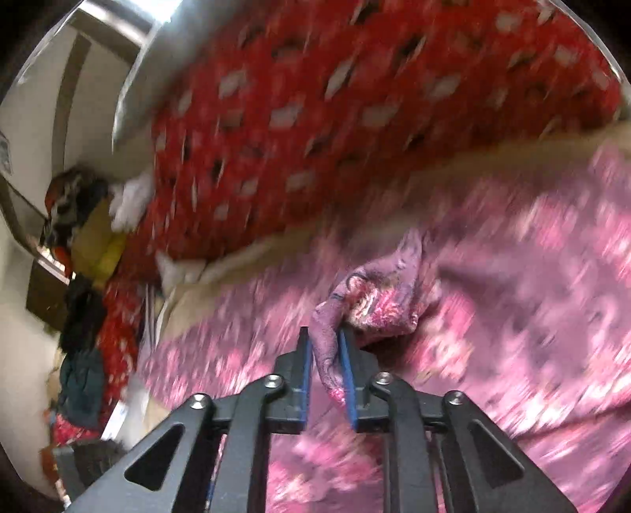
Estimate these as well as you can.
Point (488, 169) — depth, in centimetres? Looks like 16.7 centimetres.
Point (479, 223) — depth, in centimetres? Looks like 15.0 centimetres.
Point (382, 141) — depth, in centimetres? Looks like 26.2 centimetres.
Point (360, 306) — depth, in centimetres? Looks like 12.6 centimetres.
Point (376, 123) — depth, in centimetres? Looks like 24.4 centimetres.
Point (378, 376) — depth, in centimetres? Looks like 8.0 centimetres.
